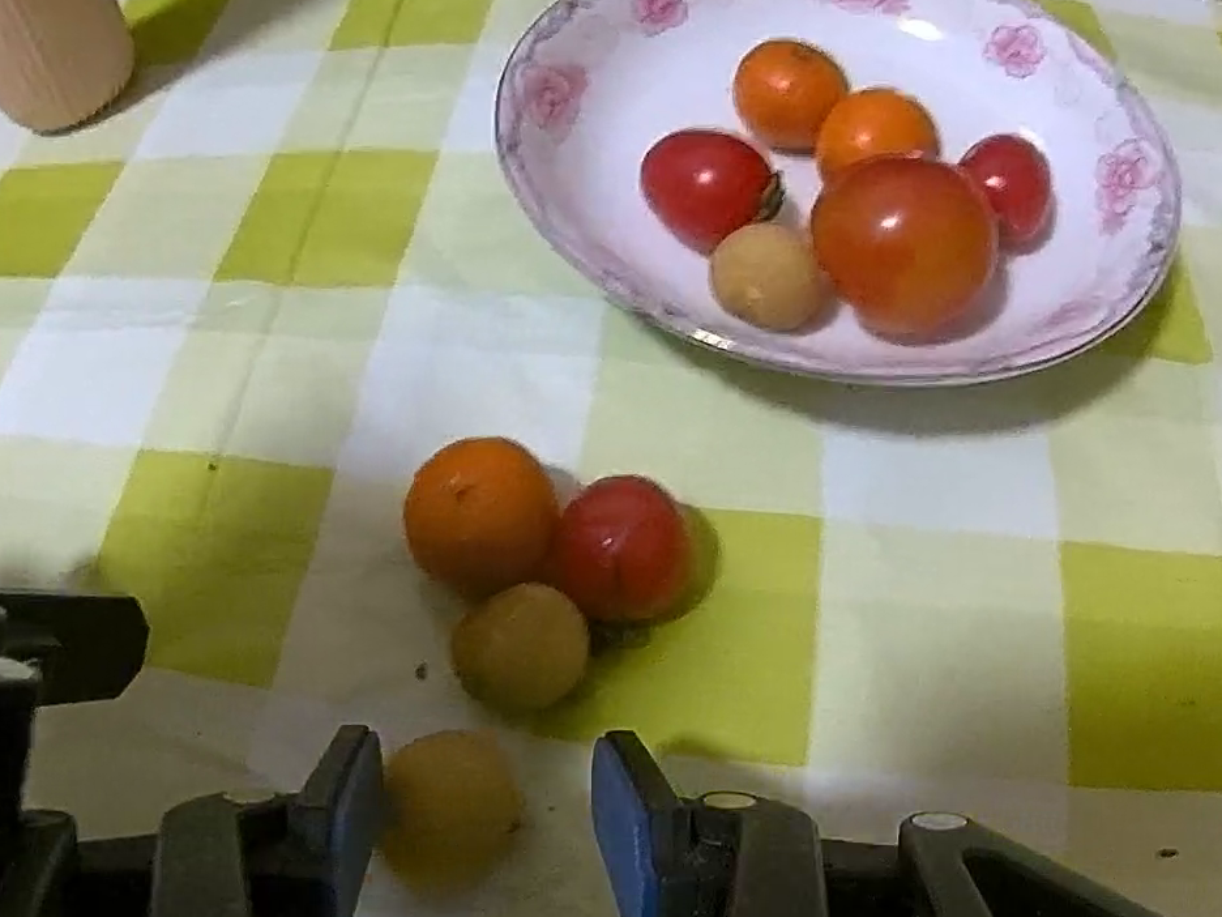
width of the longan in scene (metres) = 0.03
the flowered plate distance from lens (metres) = 0.25
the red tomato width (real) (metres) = 0.03
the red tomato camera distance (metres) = 0.18
